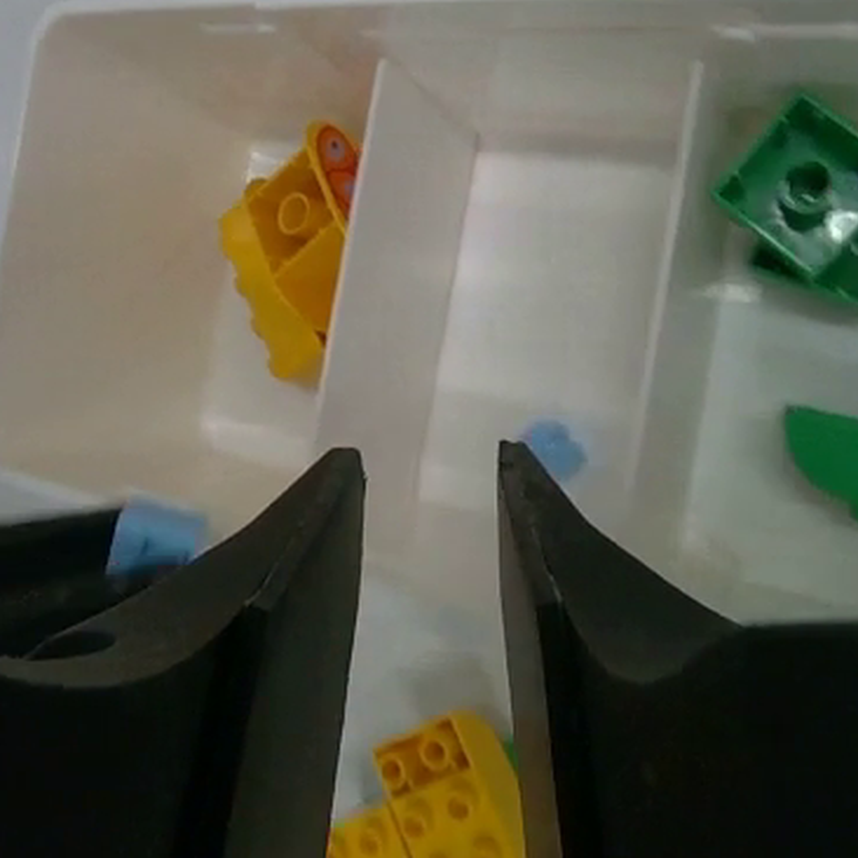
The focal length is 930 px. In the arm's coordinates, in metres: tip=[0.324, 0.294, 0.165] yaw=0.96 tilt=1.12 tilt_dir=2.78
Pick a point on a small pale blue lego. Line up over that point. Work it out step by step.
Small pale blue lego: pixel (554, 434)
Going straight down, the gripper lands at: (656, 490)
Gap right in the picture ≈ -0.025 m
Gap up in the picture ≈ 0.015 m
Picture right, in the arm's axes = (cos(yaw), sin(yaw)) = (cos(0.96), sin(0.96)) = (0.574, 0.819)
Picture up, in the arm's axes = (-sin(yaw), cos(yaw)) = (-0.819, 0.574)
Move = gap right × picture right + gap up × picture up = -0.025 × (0.574, 0.819) + 0.015 × (-0.819, 0.574) = (-0.027, -0.012) m
New position = tip + move = (0.324, 0.294) + (-0.027, -0.012) = (0.297, 0.282) m
Length of the move = √((-0.027)² + (-0.012)²) = 0.030 m
Lined up to begin with (within 0.02 m)? 0.030 ≥ 0.02, so no
